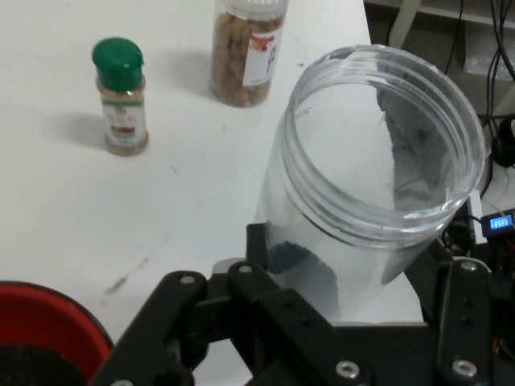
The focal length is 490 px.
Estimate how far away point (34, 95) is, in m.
0.457
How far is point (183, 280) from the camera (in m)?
0.142
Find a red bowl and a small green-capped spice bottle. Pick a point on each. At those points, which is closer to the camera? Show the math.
Red bowl: pixel (40, 317), depth ≈ 30.2 cm
Small green-capped spice bottle: pixel (117, 56), depth ≈ 35.8 cm
Comparison: 30.2 < 35.8
Closer: red bowl
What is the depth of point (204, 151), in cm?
45.1
